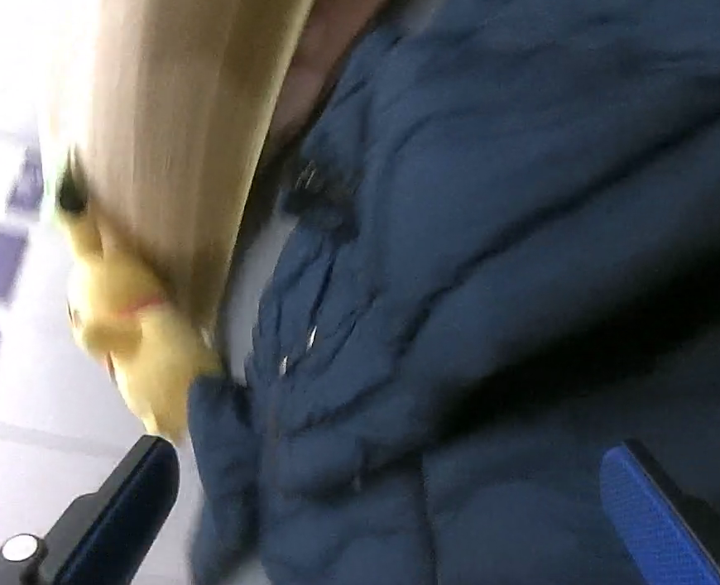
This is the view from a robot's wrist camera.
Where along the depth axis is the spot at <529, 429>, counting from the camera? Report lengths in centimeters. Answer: 17.0
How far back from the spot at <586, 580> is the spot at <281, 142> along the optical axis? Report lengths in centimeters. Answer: 47.1
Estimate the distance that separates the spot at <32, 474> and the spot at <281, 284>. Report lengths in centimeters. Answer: 134.7
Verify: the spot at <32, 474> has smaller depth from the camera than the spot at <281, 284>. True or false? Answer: False
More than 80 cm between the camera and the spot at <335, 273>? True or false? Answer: False
